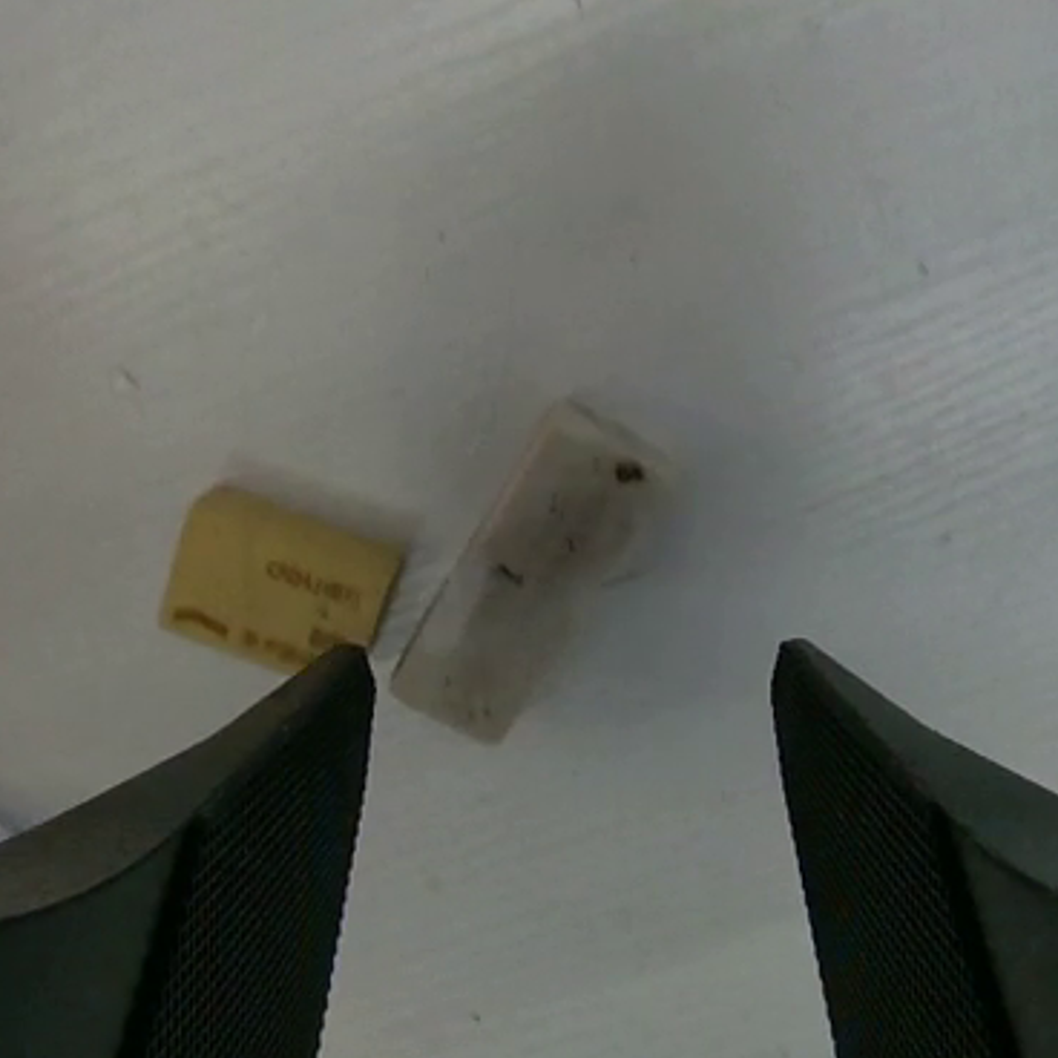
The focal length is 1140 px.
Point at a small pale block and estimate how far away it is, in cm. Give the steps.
Position in the image: (268, 585)
Opposite edges: (180, 551), (377, 623)
Span in the image = sqrt((377 - 180)**2 + (623 - 551)**2) = 210 px
Actual span ~ 3.1 cm
Depth = focal length * actual span / span in the image = 1140 * 3.1 / 210 = 16.8 cm
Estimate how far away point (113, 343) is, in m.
0.171
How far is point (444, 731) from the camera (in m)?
0.191
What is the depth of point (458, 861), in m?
0.200
